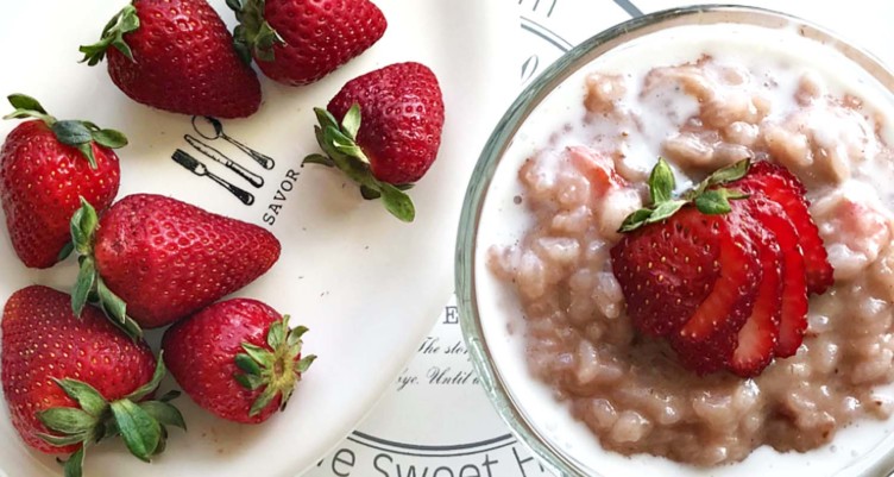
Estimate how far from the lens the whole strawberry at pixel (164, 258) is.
About 34.5 cm
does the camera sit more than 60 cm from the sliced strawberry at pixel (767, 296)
No
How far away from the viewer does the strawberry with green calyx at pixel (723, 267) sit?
About 31.0 cm
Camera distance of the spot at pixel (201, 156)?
About 36.6 cm
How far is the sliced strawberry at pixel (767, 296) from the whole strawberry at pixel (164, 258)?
About 12.8 cm
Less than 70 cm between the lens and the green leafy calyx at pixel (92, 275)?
Yes
